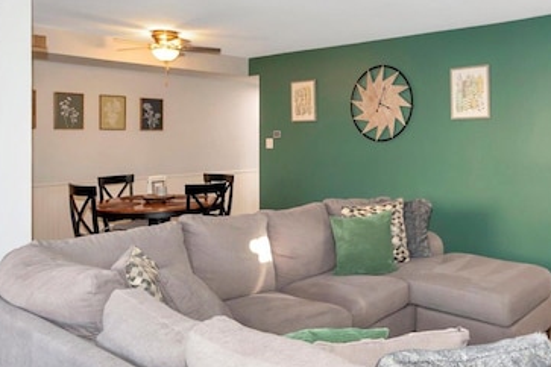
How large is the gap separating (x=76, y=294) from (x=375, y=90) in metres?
4.26

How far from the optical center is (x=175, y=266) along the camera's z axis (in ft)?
8.86

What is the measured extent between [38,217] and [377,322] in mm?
4602

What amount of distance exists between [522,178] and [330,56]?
2602 mm

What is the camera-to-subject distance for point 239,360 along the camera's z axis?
3.96 feet

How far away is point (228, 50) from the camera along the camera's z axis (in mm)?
6418

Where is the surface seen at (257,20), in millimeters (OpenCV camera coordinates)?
(-150, -1438, 4679)

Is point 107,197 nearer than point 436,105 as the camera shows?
No

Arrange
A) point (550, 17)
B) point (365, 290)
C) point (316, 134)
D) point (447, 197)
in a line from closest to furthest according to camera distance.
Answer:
point (365, 290)
point (550, 17)
point (447, 197)
point (316, 134)

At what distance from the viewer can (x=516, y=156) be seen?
435cm

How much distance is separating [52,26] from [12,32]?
8.35 feet

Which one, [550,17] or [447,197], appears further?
[447,197]

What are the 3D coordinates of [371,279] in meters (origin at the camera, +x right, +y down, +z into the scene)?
(0.59, 0.59, 3.27)

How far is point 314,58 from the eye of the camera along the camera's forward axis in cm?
611

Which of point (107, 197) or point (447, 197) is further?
point (107, 197)

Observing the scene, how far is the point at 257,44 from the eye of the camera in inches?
234

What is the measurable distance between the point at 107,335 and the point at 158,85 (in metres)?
6.07

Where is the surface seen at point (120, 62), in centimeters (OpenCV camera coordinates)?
(-171, -137, 625)

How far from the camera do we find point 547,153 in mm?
4141

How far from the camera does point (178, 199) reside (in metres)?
5.55

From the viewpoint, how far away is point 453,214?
4864mm

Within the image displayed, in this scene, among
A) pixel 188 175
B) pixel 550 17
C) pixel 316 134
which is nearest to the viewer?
pixel 550 17

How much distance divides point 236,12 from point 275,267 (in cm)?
224
